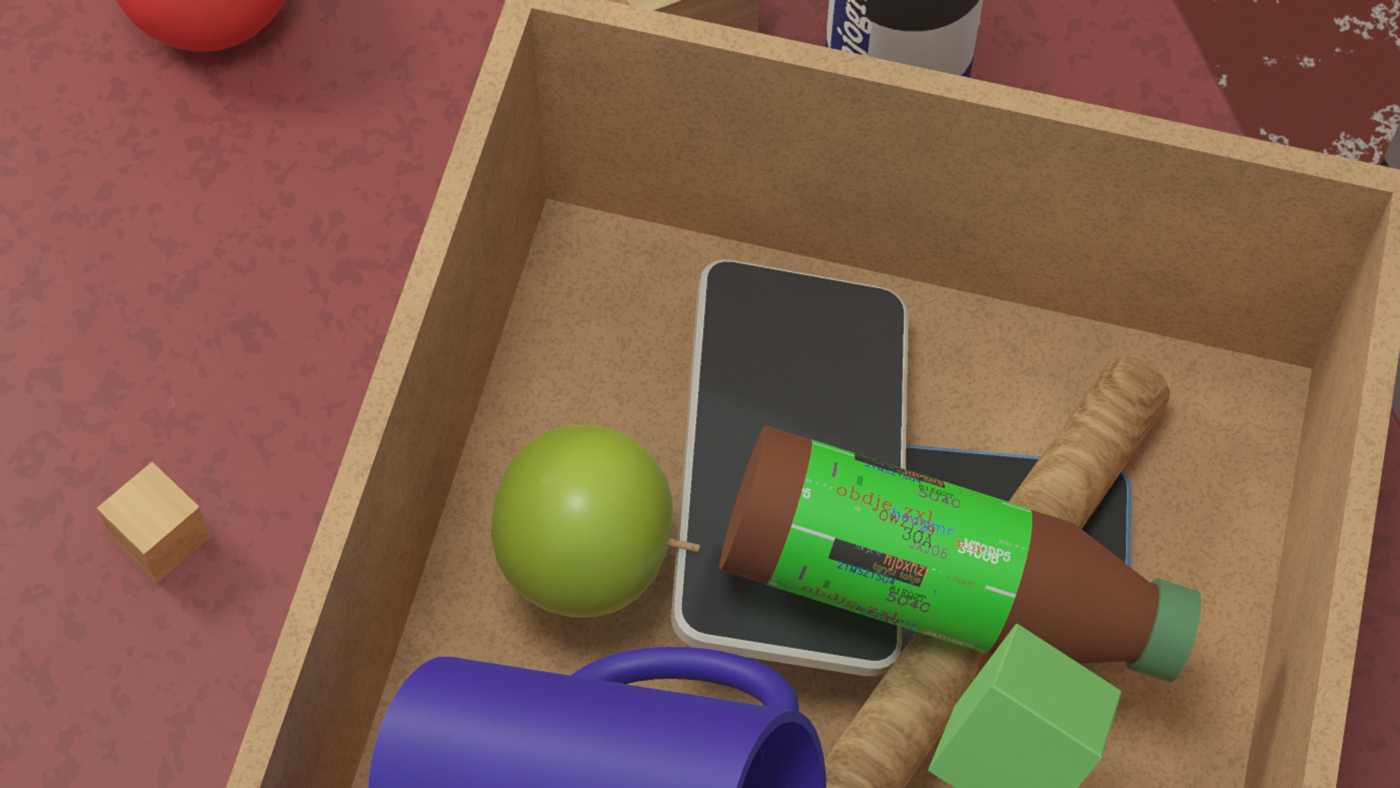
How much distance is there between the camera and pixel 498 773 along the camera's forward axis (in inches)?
27.97

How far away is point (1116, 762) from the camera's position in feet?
2.800

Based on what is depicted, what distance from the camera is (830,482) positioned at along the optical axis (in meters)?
0.787

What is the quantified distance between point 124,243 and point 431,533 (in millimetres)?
168

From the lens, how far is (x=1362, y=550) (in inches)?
29.98

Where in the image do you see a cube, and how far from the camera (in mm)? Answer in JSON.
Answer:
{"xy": [1027, 721], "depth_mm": 723}

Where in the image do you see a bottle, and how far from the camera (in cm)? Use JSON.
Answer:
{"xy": [946, 560], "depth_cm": 78.5}

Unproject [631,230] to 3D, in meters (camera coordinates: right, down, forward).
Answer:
(-0.025, -0.060, 0.947)

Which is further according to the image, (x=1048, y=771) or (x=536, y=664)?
(x=536, y=664)

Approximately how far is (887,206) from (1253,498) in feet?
0.531

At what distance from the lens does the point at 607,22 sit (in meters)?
0.847

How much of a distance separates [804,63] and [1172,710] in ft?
0.806

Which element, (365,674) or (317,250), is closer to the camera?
(365,674)

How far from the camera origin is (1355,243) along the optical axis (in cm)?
84.9

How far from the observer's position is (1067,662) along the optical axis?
29.48 inches

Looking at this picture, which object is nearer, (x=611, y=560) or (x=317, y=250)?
(x=611, y=560)

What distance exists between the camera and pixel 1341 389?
0.834 meters

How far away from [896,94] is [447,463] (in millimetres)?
196

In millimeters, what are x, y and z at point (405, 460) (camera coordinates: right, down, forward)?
(-92, 21, 816)
